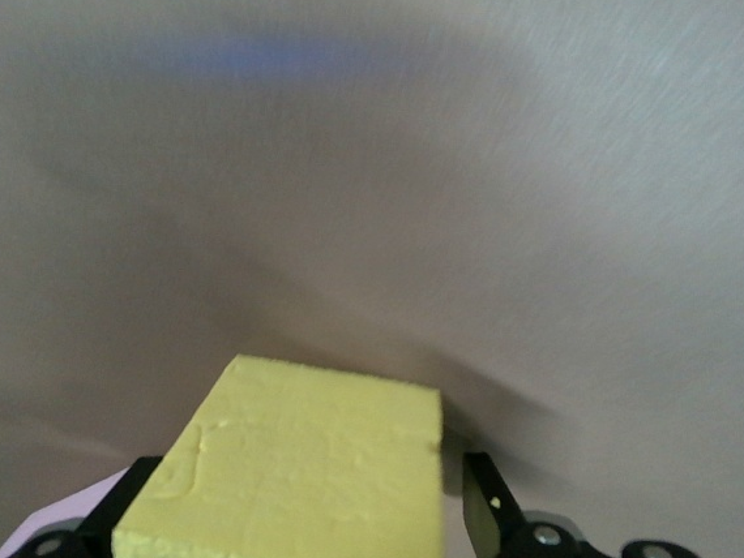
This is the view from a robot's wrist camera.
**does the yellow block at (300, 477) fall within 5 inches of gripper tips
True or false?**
true

